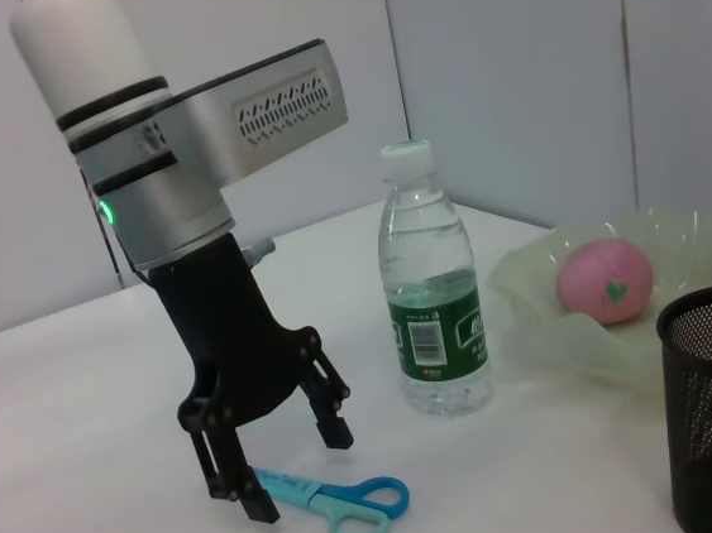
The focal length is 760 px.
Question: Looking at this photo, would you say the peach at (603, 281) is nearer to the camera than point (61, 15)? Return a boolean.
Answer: False

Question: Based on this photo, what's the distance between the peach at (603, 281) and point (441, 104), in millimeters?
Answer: 432

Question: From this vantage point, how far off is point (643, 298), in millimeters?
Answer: 557

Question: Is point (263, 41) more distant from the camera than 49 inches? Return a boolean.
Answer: False

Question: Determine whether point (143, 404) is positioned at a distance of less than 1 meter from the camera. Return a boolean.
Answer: True

